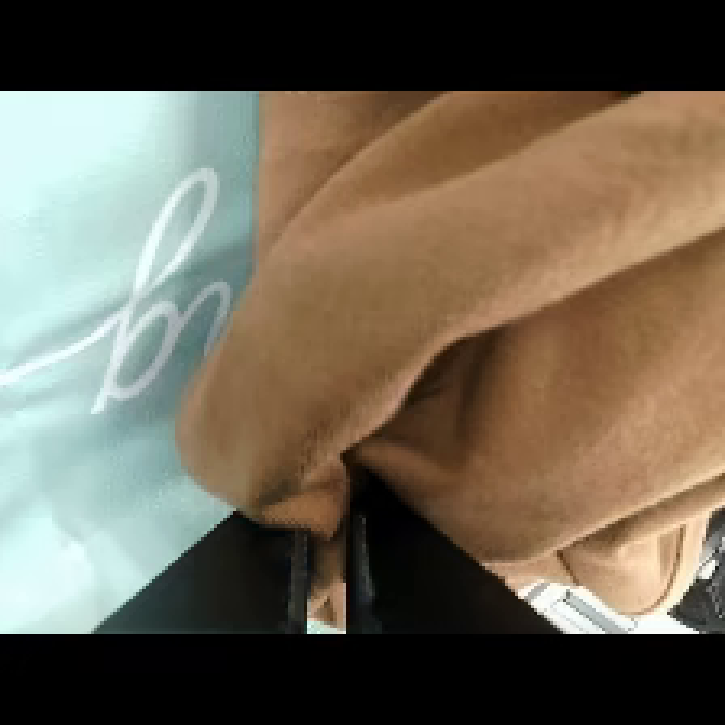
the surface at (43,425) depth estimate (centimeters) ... 13.0
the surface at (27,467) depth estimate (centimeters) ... 13.1
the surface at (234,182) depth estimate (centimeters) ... 13.3
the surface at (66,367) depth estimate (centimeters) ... 12.7
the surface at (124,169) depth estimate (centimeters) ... 11.8
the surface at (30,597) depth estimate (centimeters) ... 14.5
